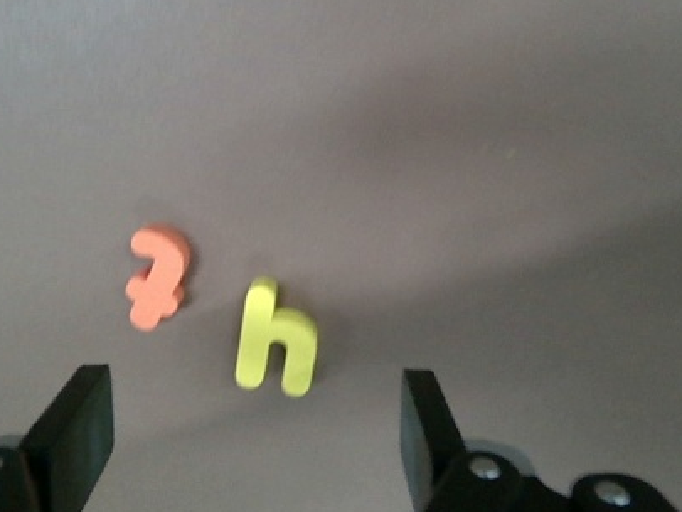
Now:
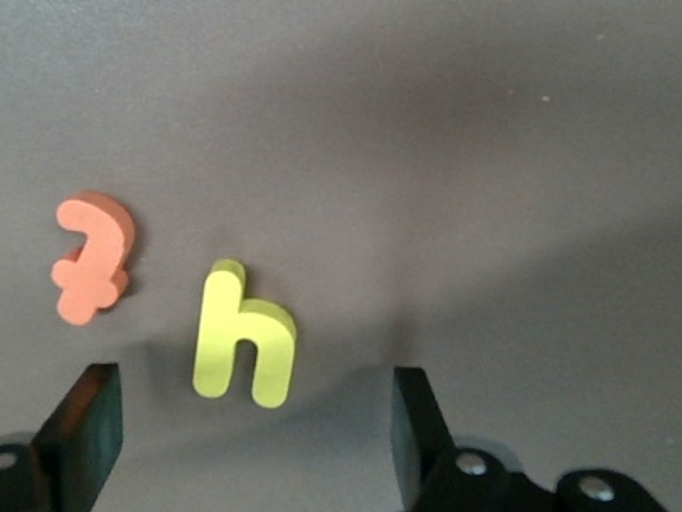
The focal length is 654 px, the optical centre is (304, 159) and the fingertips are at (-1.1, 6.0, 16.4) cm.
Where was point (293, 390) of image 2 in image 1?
[315, 382]
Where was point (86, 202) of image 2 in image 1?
[154, 233]
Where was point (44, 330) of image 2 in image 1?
[118, 334]
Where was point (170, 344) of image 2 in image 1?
[218, 345]
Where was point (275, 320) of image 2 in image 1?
[301, 326]
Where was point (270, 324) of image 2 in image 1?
[297, 329]
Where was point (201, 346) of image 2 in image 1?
[242, 347]
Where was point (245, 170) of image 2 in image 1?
[277, 203]
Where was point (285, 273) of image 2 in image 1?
[312, 286]
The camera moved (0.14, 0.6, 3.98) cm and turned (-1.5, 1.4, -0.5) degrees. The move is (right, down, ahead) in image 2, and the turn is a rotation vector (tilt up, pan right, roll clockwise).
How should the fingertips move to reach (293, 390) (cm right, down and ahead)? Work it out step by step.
In image 1: (315, 382)
Lens distortion: small
Without the rotation = (315, 382) rotated by (1.5, -1.4, 0.5) degrees = (297, 363)
Shift in y = 363 - 390 = -27 px
Pixels from centre = 363 - 159 = 204 px
Depth = (focal length * move down - pixels from centre * move ahead) / shift = (654 * 0.6 - 204 * 3.98) / (-27) = (392.4 - 811.92) / (-27) = -419.52 / (-27) = 15.5 cm
Right of the camera = (x - centre x) * depth / focal length = (293 - 304) * 15.5 / 654 = -0.3 cm
Down from the camera = (y - centre y) * depth / focal length = (390 - 159) * 15.5 / 654 = 5.5 cm
Offset = (right, down, depth) - fingertips = (-0.3, 5.5, 15.5) - (-1.1, 6.0, 16.4) = (0.8, -0.5, -0.9) cm
Is that point where the fingertips would close? yes
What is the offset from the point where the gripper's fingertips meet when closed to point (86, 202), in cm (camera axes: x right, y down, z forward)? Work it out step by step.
In image 1: (154, 233)
Lens distortion: small
Without the rotation = (154, 233) rotated by (1.5, -1.4, 0.5) degrees = (137, 215)
Shift in x = 137 - 86 = 51 px
Pixels from centre = 137 - 304 = -167 px
Depth = (focal length * move right - pixels from centre * move ahead) / shift = (654 * 0.14 - (-167) * 3.98) / 51 = (91.56 - (-664.66)) / 51 = 756.22 / 51 = 14.8 cm
Right of the camera = (x - centre x) * depth / focal length = (86 - 304) * 14.8 / 654 = -4.9 cm
Down from the camera = (y - centre y) * depth / focal length = (202 - 159) * 14.8 / 654 = 1.0 cm
Offset = (right, down, depth) - fingertips = (-4.9, 1.0, 14.8) - (-1.1, 6.0, 16.4) = (-3.8, -5.0, -1.6) cm
Is that point where the fingertips would close? no
